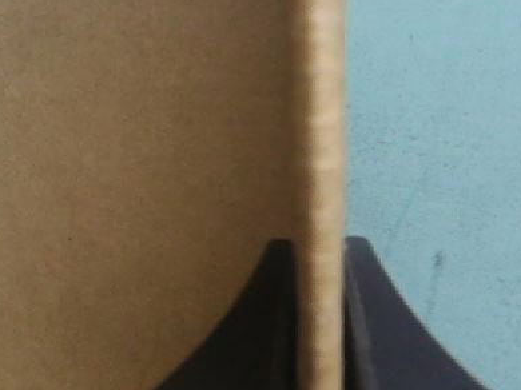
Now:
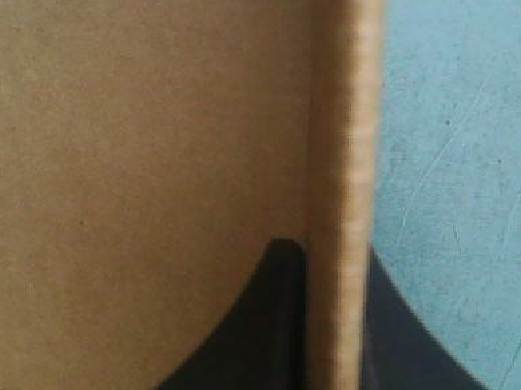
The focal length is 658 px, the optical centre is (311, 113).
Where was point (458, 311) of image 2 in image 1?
hidden
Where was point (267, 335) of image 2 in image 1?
on the gripper
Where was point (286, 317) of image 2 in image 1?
on the gripper
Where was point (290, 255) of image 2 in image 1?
on the gripper
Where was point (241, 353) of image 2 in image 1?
on the gripper
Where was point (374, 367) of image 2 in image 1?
on the gripper
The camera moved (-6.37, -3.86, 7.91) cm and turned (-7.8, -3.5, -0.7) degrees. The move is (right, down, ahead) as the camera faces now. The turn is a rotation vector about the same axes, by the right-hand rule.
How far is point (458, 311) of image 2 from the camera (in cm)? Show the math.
In image 1: hidden, so can't triangulate
Estimated depth ≈ 31.3 cm
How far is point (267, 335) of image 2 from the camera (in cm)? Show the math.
In image 1: it moves with the camera, so can't triangulate
Estimated depth ≈ 8.5 cm
